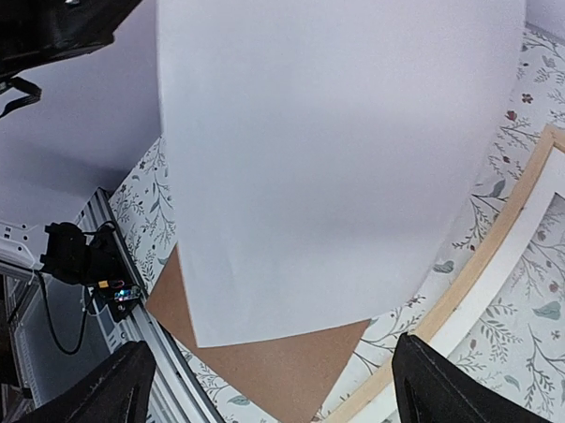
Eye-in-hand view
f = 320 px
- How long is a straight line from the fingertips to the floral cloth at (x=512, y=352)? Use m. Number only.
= 0.290
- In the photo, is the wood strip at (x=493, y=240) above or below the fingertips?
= above
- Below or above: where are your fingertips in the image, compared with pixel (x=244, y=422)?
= above
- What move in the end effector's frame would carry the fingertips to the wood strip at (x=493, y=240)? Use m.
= right by 0.220; down by 0.060; forward by 0.150
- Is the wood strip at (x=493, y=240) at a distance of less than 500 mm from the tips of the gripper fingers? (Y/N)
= Y
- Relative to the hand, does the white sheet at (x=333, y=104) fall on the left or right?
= right
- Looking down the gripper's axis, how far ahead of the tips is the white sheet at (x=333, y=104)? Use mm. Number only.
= 108
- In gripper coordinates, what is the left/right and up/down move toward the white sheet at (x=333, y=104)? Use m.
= right by 0.035; up by 0.062
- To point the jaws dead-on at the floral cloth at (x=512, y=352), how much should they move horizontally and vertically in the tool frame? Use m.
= right by 0.239; down by 0.146
